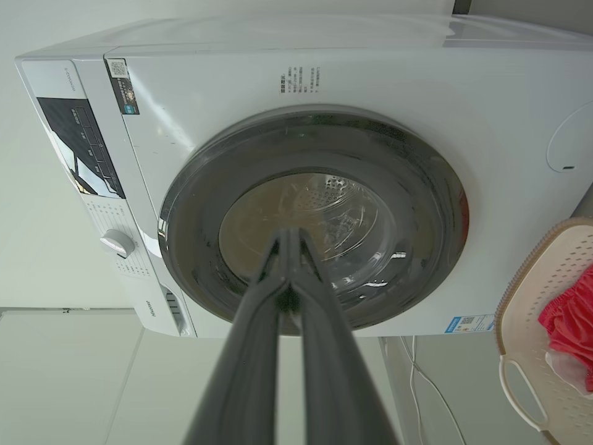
Prompt: How far away from the viewer does pixel (292, 109) sit?
Response: 14.5 inches

Prompt: How far away from the viewer does pixel (29, 299) sit?
Response: 63.3 inches

Prompt: How far away from the viewer does pixel (228, 110) sit?
Response: 15.1 inches

Prompt: How far away from the viewer does pixel (213, 108) sit?
Response: 14.9 inches

Prompt: How far away from the viewer does pixel (283, 183) sit?
Response: 19.7 inches

Prompt: How far away from the viewer does pixel (33, 59) sit?
Response: 13.5 inches

